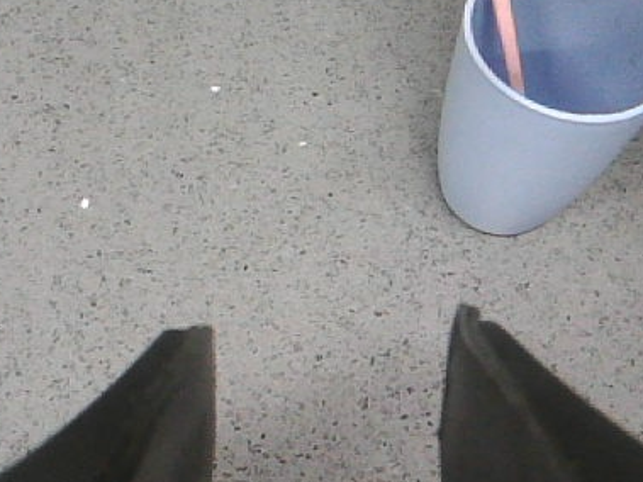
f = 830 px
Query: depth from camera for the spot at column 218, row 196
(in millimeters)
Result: 374 millimeters
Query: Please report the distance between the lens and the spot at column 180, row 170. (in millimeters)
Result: 379 millimeters
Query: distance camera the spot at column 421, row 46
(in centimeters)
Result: 42.7 centimeters
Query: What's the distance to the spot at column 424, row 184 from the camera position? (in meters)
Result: 0.386 meters
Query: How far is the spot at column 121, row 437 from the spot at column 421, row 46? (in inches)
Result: 14.5 inches
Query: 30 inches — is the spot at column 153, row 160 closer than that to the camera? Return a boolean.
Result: True
